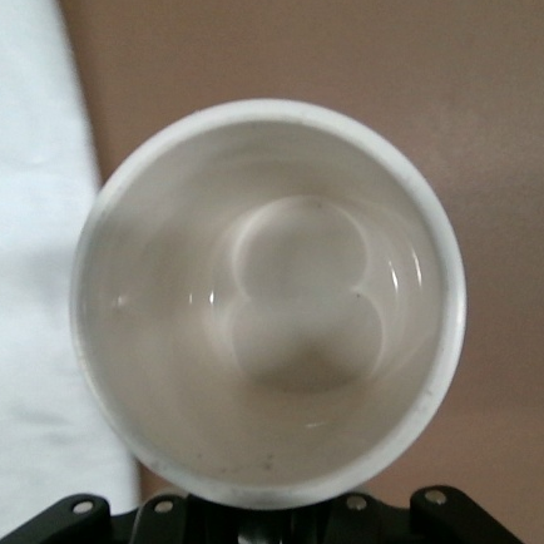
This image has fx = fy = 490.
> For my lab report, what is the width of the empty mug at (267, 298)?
90 millimetres.
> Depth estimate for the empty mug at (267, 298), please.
212 millimetres.
